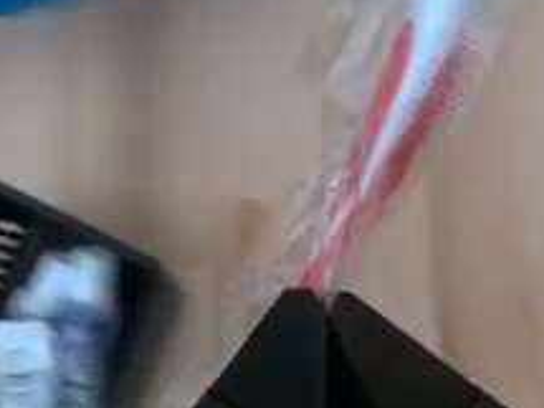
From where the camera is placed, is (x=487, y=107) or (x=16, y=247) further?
(x=16, y=247)

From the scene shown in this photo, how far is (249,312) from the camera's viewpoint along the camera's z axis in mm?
342

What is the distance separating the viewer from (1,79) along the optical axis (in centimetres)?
39.4

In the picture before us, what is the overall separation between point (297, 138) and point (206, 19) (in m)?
0.070

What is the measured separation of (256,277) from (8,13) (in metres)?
0.183

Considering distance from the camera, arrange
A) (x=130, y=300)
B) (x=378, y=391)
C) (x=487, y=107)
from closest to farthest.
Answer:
(x=378, y=391) → (x=487, y=107) → (x=130, y=300)

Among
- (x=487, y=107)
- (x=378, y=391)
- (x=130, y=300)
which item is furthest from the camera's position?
(x=130, y=300)

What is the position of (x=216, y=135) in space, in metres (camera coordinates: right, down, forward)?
(-0.025, -0.030, 0.355)

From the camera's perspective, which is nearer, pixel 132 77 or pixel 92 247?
pixel 92 247

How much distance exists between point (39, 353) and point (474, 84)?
206 mm

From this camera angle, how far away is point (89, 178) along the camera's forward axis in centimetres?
37.2

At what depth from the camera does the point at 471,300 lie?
315 mm

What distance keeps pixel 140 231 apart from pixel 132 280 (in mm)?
26

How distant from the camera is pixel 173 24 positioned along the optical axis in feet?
1.208

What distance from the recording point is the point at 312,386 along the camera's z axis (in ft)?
0.257

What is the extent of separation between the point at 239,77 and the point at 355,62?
51 mm

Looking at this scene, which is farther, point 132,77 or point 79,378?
point 132,77

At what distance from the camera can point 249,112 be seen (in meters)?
0.352

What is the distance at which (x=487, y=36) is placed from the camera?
0.325 meters

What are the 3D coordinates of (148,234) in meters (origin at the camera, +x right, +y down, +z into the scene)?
(-0.055, 0.013, 0.359)

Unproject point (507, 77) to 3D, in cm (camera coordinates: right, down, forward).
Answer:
(9.1, -4.9, 32.0)

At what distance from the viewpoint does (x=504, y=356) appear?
0.309 meters

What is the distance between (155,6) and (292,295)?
0.954 feet
